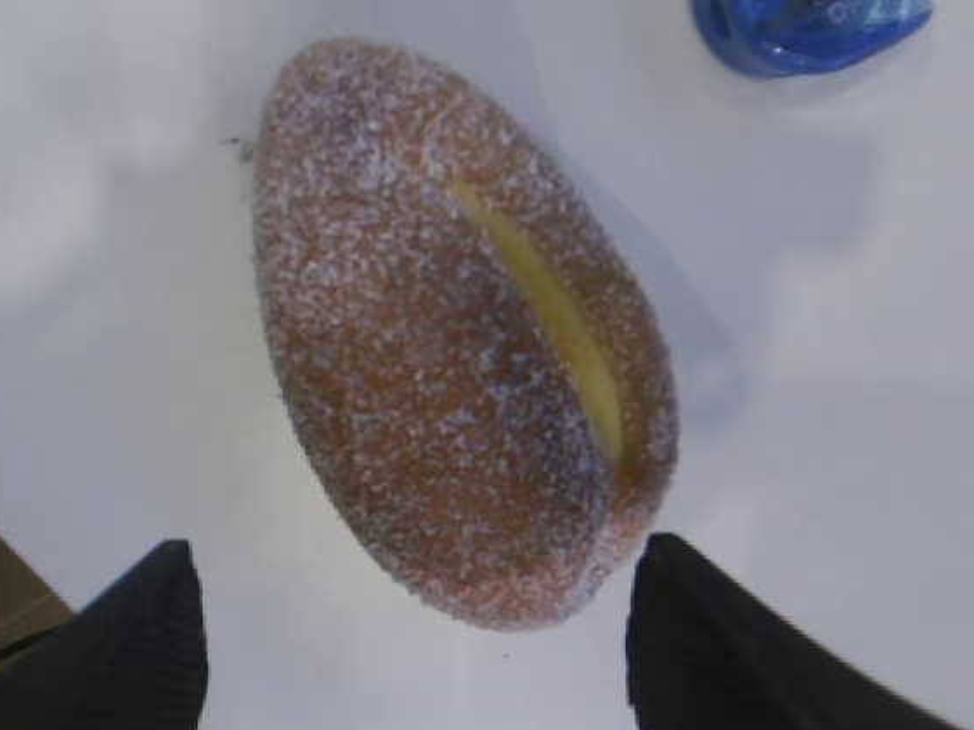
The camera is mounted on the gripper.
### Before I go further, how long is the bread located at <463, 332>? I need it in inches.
4.1

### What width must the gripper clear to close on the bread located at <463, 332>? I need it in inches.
2.3

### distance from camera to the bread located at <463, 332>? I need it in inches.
4.9

